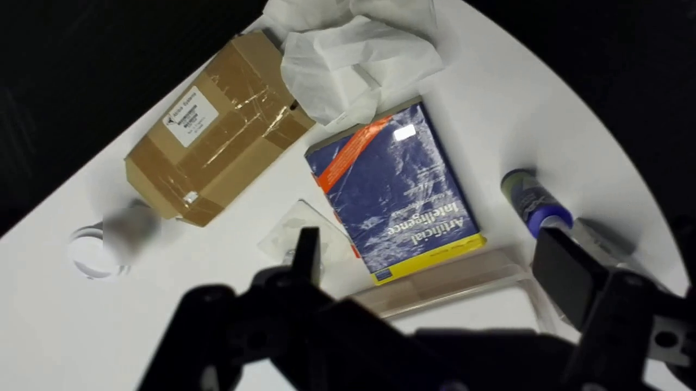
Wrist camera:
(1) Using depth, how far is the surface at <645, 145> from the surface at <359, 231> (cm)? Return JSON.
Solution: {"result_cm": 112.6}
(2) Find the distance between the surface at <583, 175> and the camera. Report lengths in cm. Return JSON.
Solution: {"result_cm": 58.1}
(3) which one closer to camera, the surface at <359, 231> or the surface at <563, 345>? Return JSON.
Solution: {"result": "surface at <563, 345>"}
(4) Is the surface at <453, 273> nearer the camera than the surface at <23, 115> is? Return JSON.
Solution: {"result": true}
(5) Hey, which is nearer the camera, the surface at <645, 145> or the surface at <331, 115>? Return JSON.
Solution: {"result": "surface at <331, 115>"}
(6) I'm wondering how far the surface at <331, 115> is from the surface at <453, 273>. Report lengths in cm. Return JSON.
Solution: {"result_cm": 30.4}
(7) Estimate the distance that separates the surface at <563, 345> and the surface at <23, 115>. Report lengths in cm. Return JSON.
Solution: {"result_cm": 196.9}
